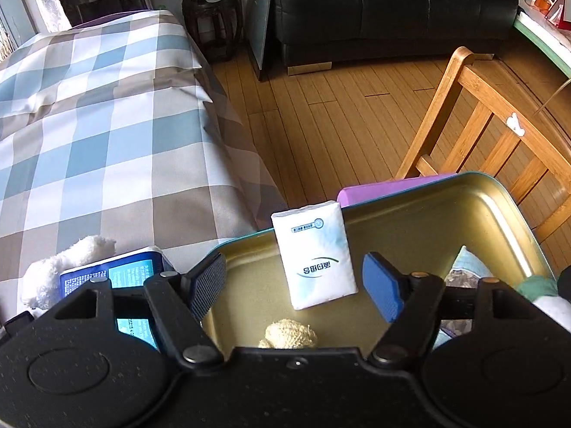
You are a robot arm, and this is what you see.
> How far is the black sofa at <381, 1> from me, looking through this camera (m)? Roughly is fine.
0.82 m
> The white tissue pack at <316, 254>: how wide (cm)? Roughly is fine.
5 cm
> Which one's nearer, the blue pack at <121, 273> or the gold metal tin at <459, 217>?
The blue pack
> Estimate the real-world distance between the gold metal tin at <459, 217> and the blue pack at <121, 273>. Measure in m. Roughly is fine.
0.30 m
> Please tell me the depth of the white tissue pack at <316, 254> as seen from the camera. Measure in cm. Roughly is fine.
23 cm
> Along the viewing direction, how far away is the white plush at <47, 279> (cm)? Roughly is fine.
20 cm
